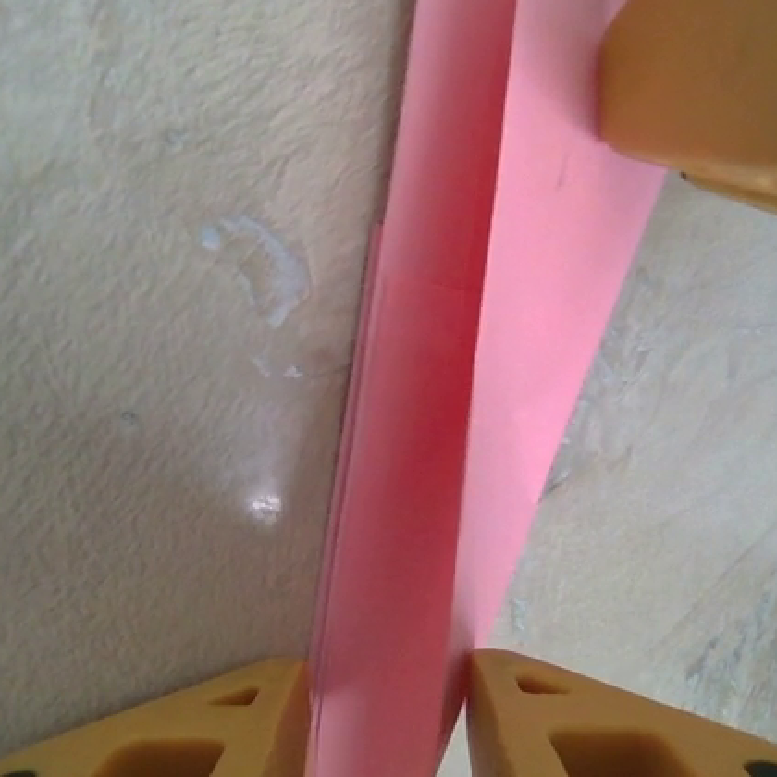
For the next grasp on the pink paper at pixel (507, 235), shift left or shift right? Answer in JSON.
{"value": "right"}
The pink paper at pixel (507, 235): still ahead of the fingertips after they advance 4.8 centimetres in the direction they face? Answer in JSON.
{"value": false}
